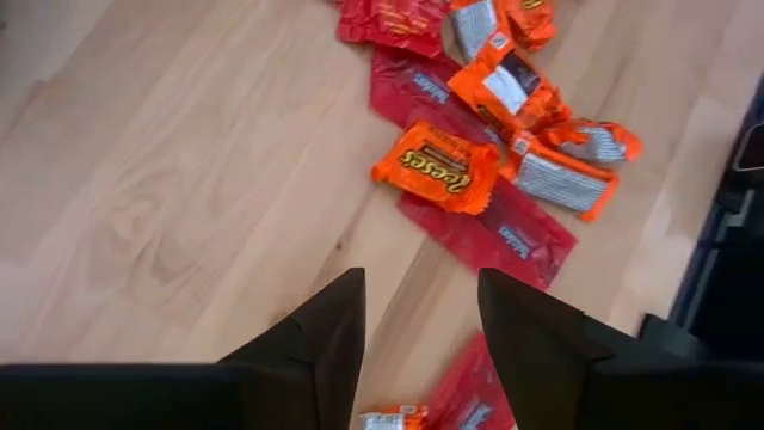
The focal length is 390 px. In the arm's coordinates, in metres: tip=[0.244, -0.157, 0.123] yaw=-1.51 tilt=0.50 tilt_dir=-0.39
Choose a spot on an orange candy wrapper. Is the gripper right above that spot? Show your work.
Orange candy wrapper: pixel (436, 165)
Spot straight below the gripper: (353, 270)
Gap right in the picture ≈ 0.048 m
Gap up in the picture ≈ 0.064 m
Picture right, in the arm's axes = (cos(yaw), sin(yaw)) = (cos(-1.51), sin(-1.51)) = (0.061, -0.998)
Picture up, in the arm's axes = (-sin(yaw), cos(yaw)) = (0.998, 0.061)
Move = gap right × picture right + gap up × picture up = 0.048 × (0.061, -0.998) + 0.064 × (0.998, 0.061) = (0.067, -0.044) m
Target = tip + move = (0.244, -0.157) + (0.067, -0.044) = (0.311, -0.201) m
Distance to move = √(0.067² + (-0.044)²) = 0.080 m
Lined up (within 0.02 m)? 0.080 ≥ 0.02, so no
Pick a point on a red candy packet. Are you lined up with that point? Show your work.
Red candy packet: pixel (510, 239)
Spot straight below the gripper: (353, 270)
Gap right in the picture ≈ 0.099 m
Gap up in the picture ≈ 0.019 m
Picture right, in the arm's axes = (cos(yaw), sin(yaw)) = (cos(-1.51), sin(-1.51)) = (0.061, -0.998)
Picture up, in the arm's axes = (-sin(yaw), cos(yaw)) = (0.998, 0.061)
Move = gap right × picture right + gap up × picture up = 0.099 × (0.061, -0.998) + 0.019 × (0.998, 0.061) = (0.025, -0.098) m
Target = tip + move = (0.244, -0.157) + (0.025, -0.098) = (0.269, -0.255) m
Distance to move = √(0.025² + (-0.098)²) = 0.101 m
Lined up (within 0.02 m)? 0.101 ≥ 0.02, so no
